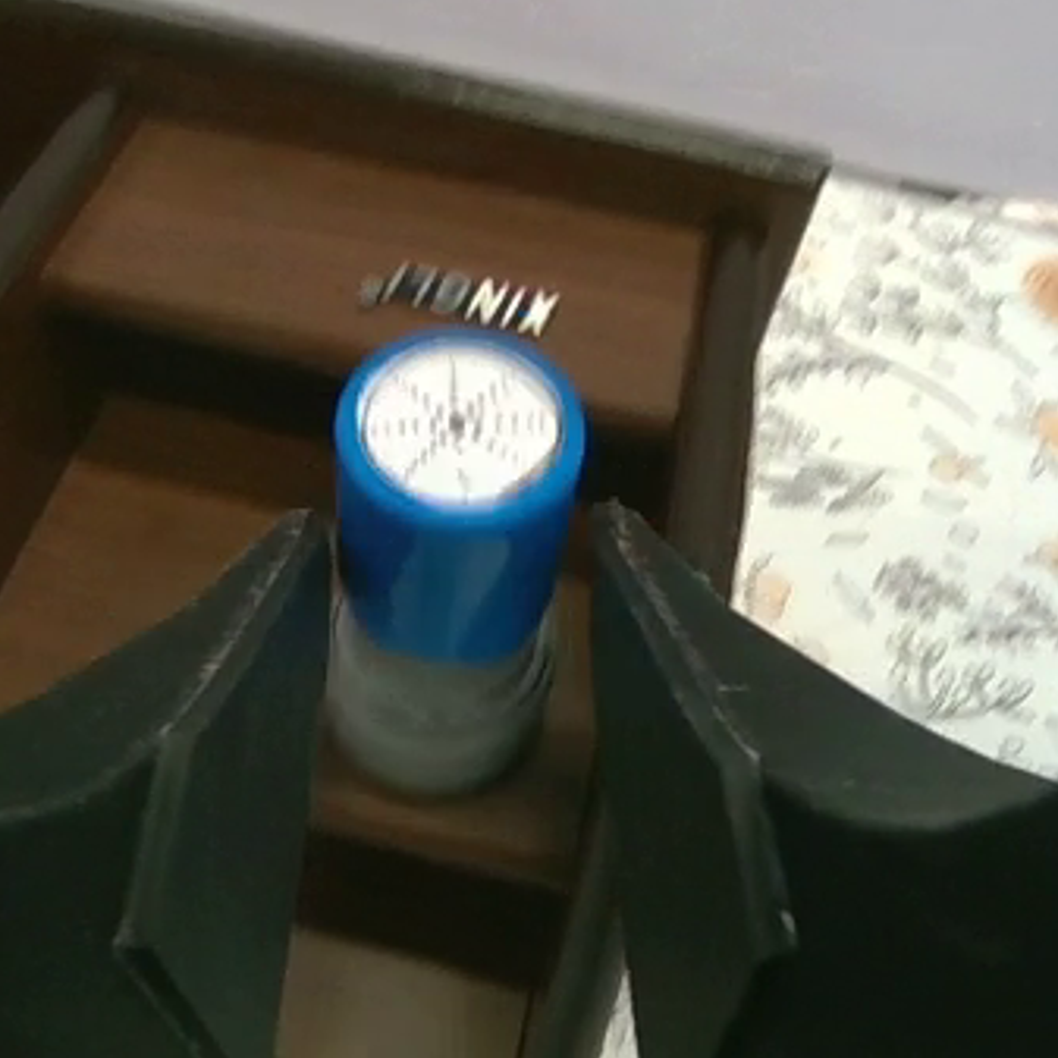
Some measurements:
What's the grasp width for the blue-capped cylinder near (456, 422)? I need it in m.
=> approx. 0.025 m
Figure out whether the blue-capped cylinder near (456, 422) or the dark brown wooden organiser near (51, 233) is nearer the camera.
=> the blue-capped cylinder
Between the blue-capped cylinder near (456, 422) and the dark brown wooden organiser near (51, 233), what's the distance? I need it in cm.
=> approx. 7.7 cm
